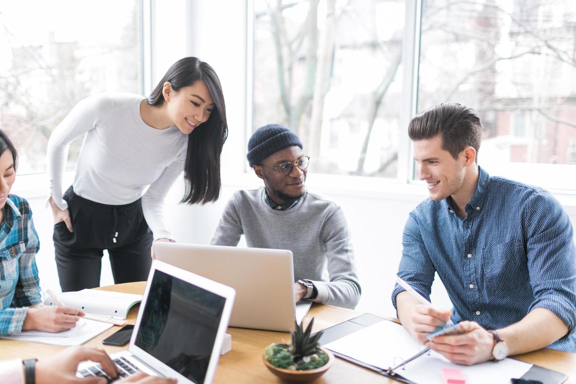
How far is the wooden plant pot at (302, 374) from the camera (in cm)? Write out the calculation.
Edge pixels: (264, 364), (334, 359)
Real span ≈ 15.1 cm
Span in the image = √((334 - 264)² + (364 - 359)²) = 70 px
Focal length ≈ 500 px
Distance from the camera = focal length × real span / span in the image = 500 × 15.1 / 70 = 107.9 cm
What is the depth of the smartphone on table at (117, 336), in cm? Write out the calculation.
Edge pixels: (104, 344), (133, 325)
Real span ≈ 9.5 cm
Span in the image = √((133 - 104)² + (344 - 325)²) = 35 px
Distance from the camera = focal length × real span / span in the image = 500 × 9.5 / 35 = 135.7 cm
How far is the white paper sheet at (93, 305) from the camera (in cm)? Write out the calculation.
Edge pixels: (54, 294), (133, 305)
Real span ≈ 24.9 cm
Span in the image = √((133 - 54)² + (305 - 294)²) = 80 px
Distance from the camera = focal length × real span / span in the image = 500 × 24.9 / 80 = 155.6 cm
